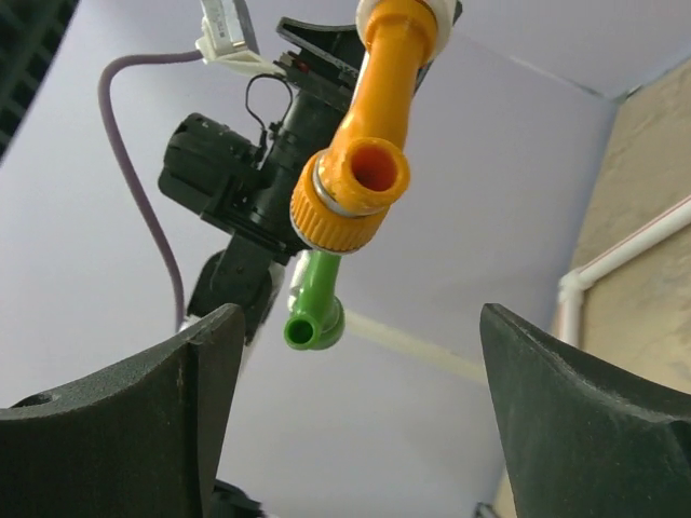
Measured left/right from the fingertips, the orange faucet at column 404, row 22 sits 1.6 cm to the right.
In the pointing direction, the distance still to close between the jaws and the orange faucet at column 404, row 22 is 10.0 cm.
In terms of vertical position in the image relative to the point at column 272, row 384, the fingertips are further up.
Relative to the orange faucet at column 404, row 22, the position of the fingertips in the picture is lower.
